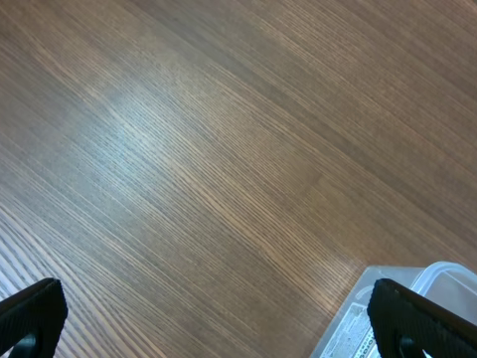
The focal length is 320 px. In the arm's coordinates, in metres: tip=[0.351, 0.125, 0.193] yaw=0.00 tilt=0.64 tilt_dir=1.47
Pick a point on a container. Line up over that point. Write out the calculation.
Container: pixel (450, 287)
Spot straight below the gripper: (202, 257)
Gap right in the picture ≈ 0.241 m
Gap up in the picture ≈ -0.029 m
Picture right, in the arm's axes = (cos(yaw), sin(yaw)) = (cos(0.00), sin(0.00)) = (1.000, 0.000)
Picture up, in the arm's axes = (-sin(yaw), cos(yaw)) = (0.000, 1.000)
Move = gap right * picture right + gap up * picture up = 0.241 * (1.000, 0.000) + (-0.029) * (0.000, 1.000) = (0.241, -0.029) m
Target = tip + move = (0.351, 0.125) + (0.241, -0.029) = (0.592, 0.096) m
Distance to move = sqrt(0.241^2 + (-0.029)^2) = 0.243 m
Lined up already (within 0.02 m)? 0.243 >= 0.02, so no
